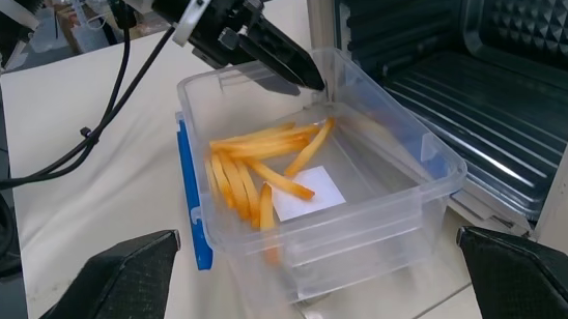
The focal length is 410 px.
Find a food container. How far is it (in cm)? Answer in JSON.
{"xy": [395, 174], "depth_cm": 29.5}
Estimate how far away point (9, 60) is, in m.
0.29
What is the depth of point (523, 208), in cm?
25.8
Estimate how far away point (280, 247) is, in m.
0.21
